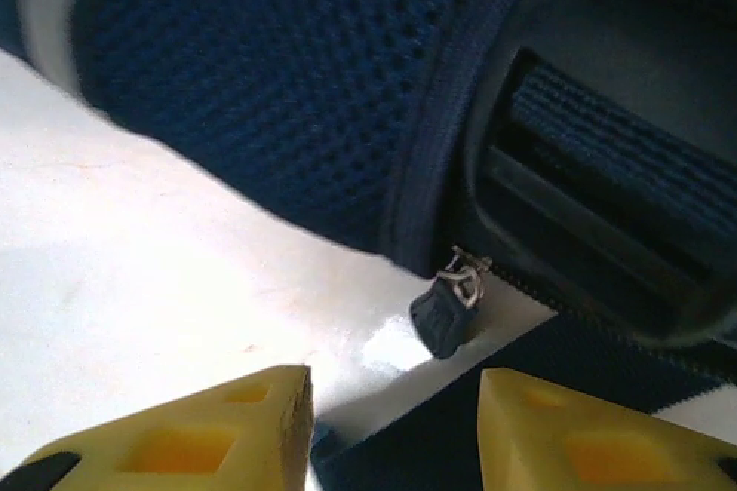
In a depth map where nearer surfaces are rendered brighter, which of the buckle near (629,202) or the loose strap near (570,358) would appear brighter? the buckle
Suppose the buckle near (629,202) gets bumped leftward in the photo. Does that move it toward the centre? yes
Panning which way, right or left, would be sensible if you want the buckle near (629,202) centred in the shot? right
